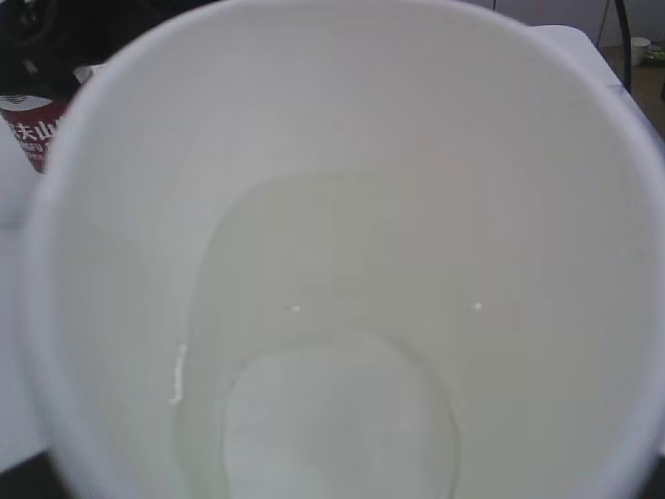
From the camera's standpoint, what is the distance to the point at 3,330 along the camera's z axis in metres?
0.295

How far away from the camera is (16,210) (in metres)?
0.376

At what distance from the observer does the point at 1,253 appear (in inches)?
13.54
